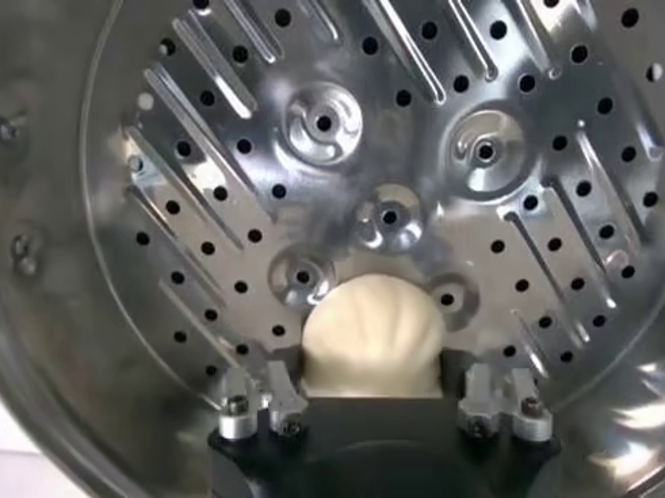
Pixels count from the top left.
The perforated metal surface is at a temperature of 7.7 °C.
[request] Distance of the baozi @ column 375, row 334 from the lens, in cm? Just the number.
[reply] 22.0
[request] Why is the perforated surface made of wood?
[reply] It isn't wood; the perforated surface is shiny metal.
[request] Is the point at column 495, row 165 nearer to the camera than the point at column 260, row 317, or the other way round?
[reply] point at column 495, row 165
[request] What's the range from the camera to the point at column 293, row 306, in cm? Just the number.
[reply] 22.5
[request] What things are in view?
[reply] A perforated metal steamer, a cream-colored bun and a gripper.
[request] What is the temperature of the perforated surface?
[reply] The perforated surface is at 7.7 °C.
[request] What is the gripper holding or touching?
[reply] A pale, rounded bun, it appears.
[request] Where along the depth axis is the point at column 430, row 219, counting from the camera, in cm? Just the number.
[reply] 20.5
